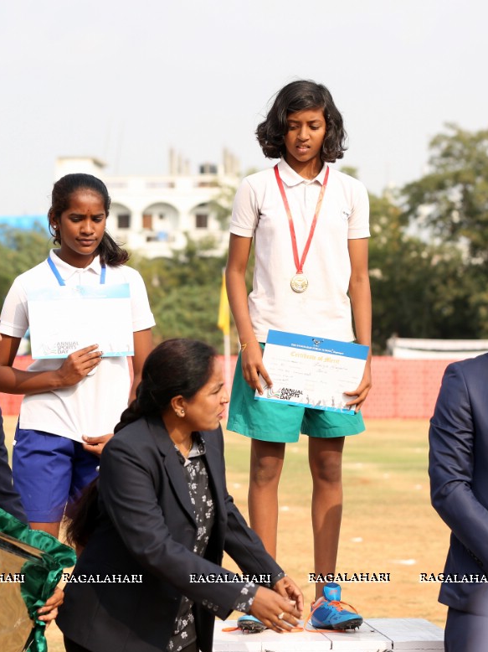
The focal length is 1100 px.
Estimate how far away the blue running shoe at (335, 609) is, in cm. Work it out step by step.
Opposite edges: (308, 621), (363, 621)
True size across the view ≈ 20.7 cm
Size in the image = 363 − 308 = 55 px
Distance from the camera = focal length × true size ÷ size in the image = 1100 × 20.7 ÷ 55 = 414.0 cm
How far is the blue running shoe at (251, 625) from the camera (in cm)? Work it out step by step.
Opposite edges: (239, 617), (261, 632)
True size across the view ≈ 10.0 cm
Size in the image = √((261 − 239)² + (632 − 617)²) = 27 px
Distance from the camera = focal length × true size ÷ size in the image = 1100 × 10.0 ÷ 27 = 407.4 cm
